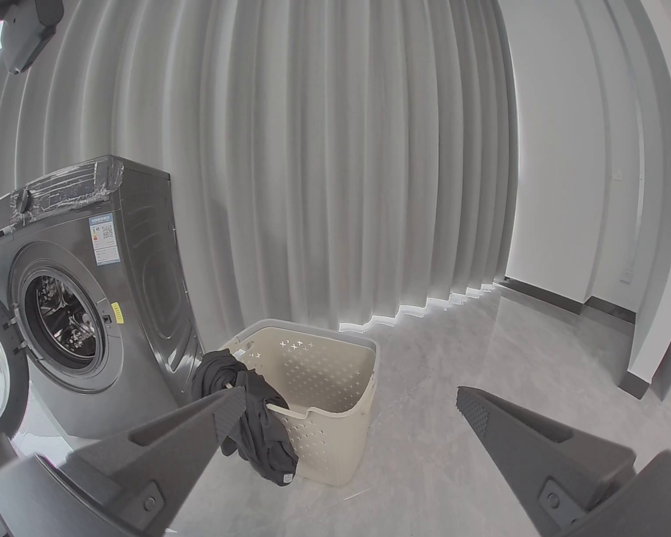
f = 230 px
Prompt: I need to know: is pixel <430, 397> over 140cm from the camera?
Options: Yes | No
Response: No

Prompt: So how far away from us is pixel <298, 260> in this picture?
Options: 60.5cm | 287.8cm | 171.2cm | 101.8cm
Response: 101.8cm

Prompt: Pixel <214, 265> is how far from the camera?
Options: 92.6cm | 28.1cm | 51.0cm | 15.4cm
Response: 92.6cm

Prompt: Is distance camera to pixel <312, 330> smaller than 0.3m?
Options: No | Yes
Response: No

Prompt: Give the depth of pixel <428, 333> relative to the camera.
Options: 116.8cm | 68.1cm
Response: 116.8cm

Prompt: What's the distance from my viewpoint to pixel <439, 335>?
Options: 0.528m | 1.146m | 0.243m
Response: 1.146m

